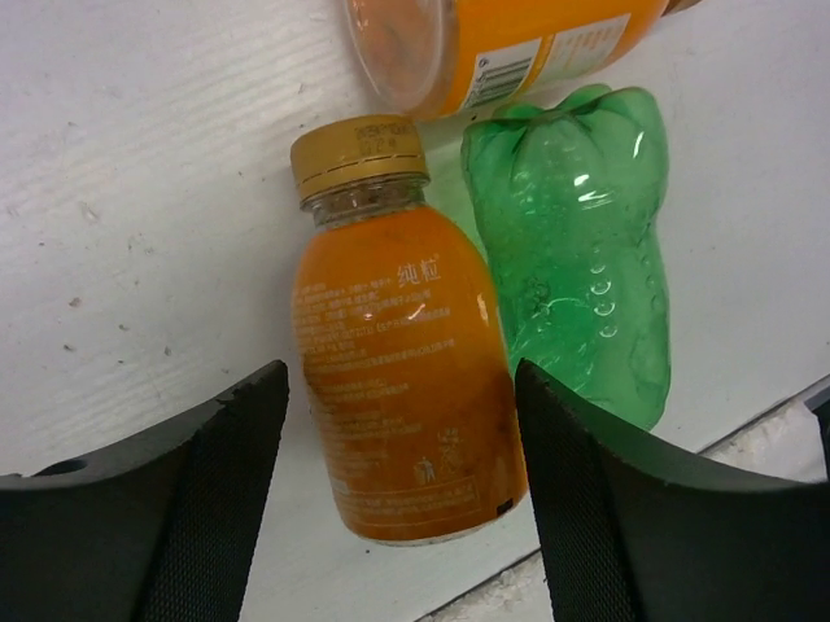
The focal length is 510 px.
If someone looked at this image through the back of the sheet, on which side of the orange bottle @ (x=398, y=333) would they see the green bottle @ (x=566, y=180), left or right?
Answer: Left.
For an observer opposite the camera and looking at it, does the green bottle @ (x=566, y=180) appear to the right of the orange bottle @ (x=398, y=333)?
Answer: No.
